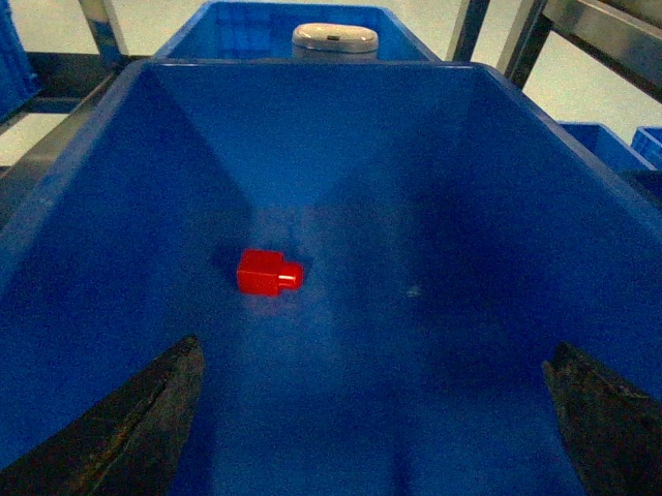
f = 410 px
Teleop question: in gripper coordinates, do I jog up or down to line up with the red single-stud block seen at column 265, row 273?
down

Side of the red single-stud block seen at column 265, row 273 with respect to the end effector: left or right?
left

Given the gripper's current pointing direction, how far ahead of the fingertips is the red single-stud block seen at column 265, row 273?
0.247 meters

